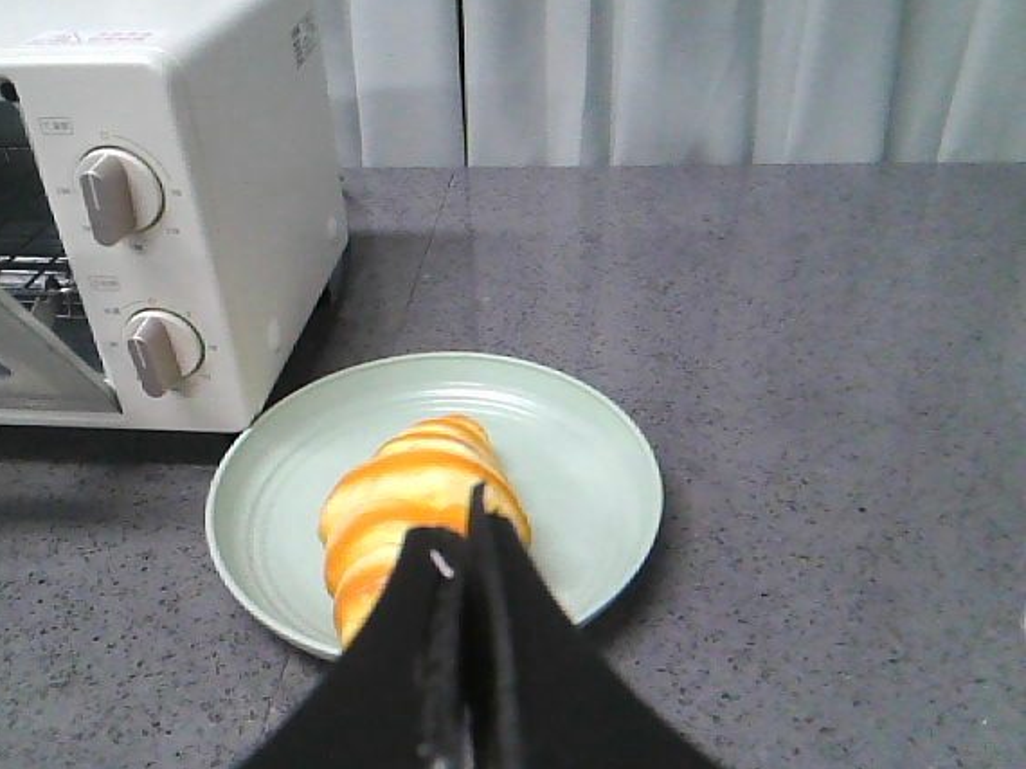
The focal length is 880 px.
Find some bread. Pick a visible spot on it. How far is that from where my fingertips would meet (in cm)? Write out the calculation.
Where the fingertips would meet: at (467, 591), depth ≈ 11.7 cm
Bread: at (420, 478), depth ≈ 33.1 cm
Forward = object depth - fingertip depth = 33.1 - 11.7 = 21.4 cm
Right of the fingertips ≈ -1.2 cm
Down from the fingertips ≈ 1.7 cm
Distance = √(forward² + right² + down²) = √(21.4² + (-1.2)² + 1.7²) = 21.5 cm
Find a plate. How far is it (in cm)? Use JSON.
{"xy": [580, 463], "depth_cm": 41.7}
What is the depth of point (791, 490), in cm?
40.6
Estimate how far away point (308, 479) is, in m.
0.42
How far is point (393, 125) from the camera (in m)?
0.74
